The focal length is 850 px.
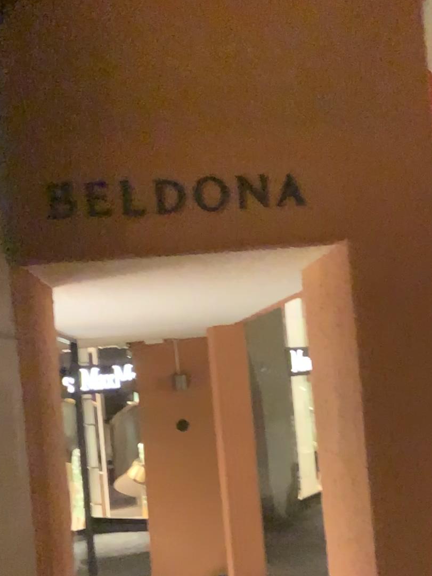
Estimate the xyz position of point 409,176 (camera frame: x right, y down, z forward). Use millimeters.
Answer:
(553, -320, 2433)

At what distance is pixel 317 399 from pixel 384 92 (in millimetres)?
1003

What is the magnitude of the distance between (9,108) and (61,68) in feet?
0.59

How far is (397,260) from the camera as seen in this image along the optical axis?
241cm

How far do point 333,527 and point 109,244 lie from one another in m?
1.26

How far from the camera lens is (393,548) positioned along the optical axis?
2.34 metres

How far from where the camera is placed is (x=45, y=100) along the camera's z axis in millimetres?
2372

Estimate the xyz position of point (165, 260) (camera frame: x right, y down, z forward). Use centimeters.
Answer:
(-14, -8, 247)

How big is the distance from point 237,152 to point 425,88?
1.92 ft

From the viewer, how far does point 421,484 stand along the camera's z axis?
2.35 metres

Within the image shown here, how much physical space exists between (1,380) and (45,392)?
683 mm

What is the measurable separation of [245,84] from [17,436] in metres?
1.16

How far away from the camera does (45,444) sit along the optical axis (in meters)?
2.49

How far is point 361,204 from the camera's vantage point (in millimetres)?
2422

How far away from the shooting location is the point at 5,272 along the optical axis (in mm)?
2180

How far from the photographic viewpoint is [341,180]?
7.96ft

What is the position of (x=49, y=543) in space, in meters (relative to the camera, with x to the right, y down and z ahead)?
(-0.46, 0.70, 2.33)

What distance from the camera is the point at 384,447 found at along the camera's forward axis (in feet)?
7.77
